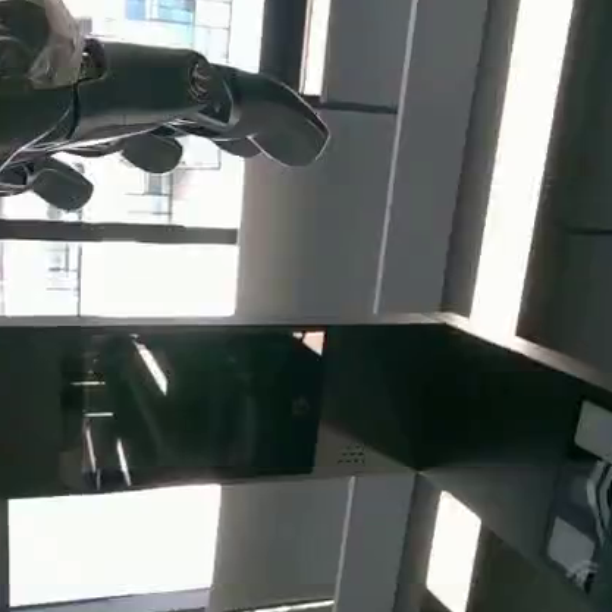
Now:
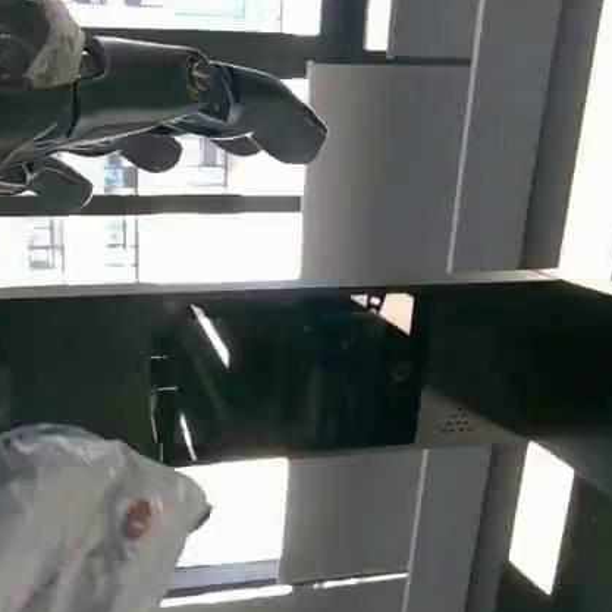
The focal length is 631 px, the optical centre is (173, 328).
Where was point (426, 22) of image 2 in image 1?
[358, 69]
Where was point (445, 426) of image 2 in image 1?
[341, 457]
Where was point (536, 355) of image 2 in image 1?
[423, 393]
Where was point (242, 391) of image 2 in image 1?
[151, 421]
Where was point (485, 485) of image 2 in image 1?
[407, 514]
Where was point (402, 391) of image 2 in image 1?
[304, 424]
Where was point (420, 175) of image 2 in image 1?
[350, 215]
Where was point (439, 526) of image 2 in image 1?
[364, 554]
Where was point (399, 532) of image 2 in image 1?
[327, 562]
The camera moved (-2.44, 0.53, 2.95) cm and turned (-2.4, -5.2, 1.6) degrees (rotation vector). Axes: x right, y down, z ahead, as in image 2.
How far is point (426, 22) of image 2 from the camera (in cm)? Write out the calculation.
Same point in image 1: (358, 69)
Lens distortion: small
Without the rotation = (358, 69) rotated by (2.4, 5.2, -1.6) degrees = (418, 23)
Disparity in x = 418 − 426 = -8 px, too small to triangulate
Depth ≈ 222.4 cm
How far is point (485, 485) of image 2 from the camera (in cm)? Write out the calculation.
Same point in image 1: (407, 514)
Lens distortion: small
Without the rotation = (407, 514) rotated by (2.4, 5.2, -1.6) degrees = (476, 485)
Disparity in x = 476 − 485 = -9 px, too small to triangulate
Depth ≈ 260.6 cm
